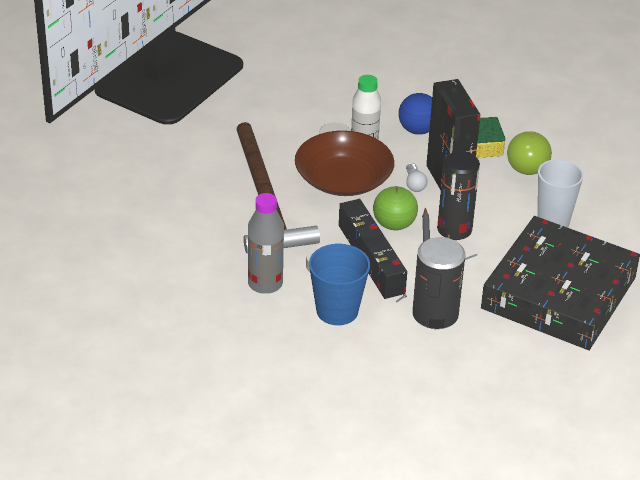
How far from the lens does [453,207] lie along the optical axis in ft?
8.218

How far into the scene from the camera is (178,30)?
116.12 inches

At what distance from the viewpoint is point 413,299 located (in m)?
2.407

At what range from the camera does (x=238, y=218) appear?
8.447 feet

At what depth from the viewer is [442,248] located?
7.709 ft

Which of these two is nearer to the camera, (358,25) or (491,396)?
(491,396)

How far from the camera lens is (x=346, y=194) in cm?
258.1

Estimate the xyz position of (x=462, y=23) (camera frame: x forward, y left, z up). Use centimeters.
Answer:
(299.0, -25.0, 38.0)

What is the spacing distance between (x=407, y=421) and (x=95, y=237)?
0.576 meters

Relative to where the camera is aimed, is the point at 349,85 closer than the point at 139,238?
No

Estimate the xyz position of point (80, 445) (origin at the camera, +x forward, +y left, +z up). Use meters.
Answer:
(2.221, 0.312, -0.268)

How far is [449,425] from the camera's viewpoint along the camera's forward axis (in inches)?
89.20

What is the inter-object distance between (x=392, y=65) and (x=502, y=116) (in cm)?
22.3

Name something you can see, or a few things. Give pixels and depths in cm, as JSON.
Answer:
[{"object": "bottle", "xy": [265, 246], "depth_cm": 239.1}]

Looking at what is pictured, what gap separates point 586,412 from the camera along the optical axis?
2290mm

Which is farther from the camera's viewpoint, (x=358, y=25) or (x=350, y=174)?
(x=358, y=25)

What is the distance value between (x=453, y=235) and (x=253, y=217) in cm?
33.2

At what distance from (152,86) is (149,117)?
0.078 meters
